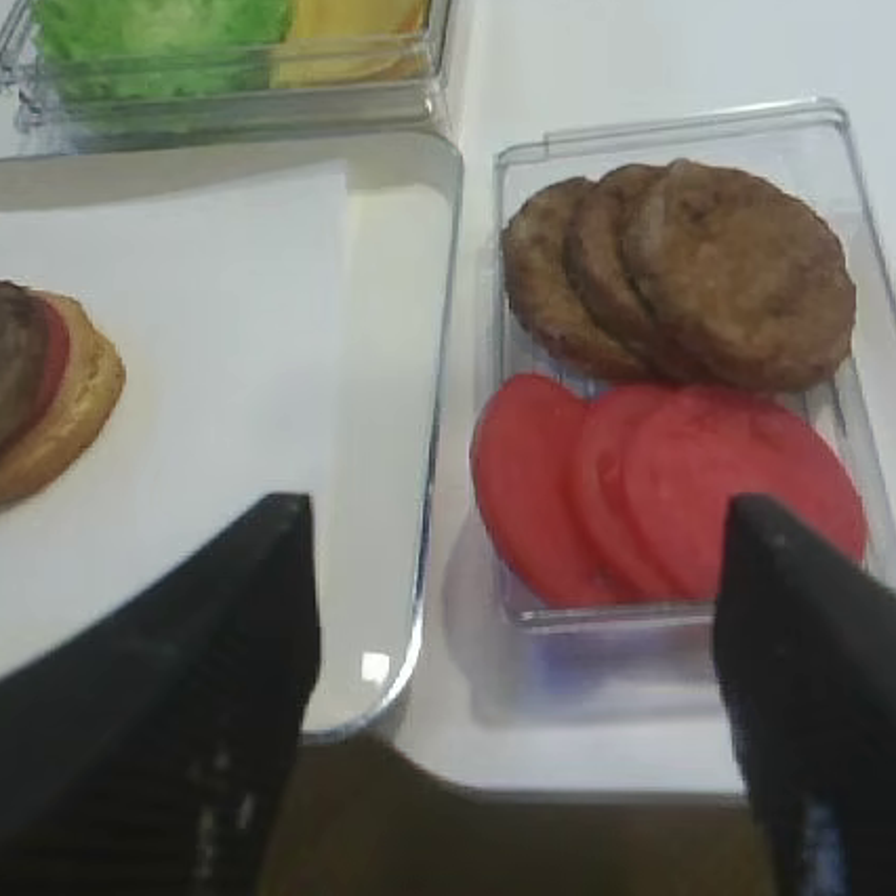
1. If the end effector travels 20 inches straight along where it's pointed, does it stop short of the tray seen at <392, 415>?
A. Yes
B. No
B. No
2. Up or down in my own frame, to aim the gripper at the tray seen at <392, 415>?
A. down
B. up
A. down
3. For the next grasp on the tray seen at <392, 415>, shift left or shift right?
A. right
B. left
B. left
